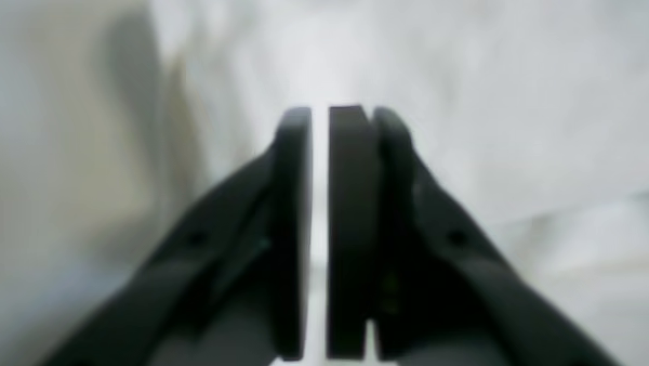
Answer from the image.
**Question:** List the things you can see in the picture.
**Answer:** A dark two-fingered gripper and a blurry, pale, cloth-like surface are in view.

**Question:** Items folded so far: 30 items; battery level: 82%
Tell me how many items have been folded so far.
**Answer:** 30 items

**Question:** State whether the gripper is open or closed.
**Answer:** Nearly closed, with a narrow gap

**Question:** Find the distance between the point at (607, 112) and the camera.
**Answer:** 157 mm.

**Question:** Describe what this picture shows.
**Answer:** A blurry close-up shows a dark gripper, its two fingers close together, in front of a whitish, cloth-like surface with a beige-grey area on the left.

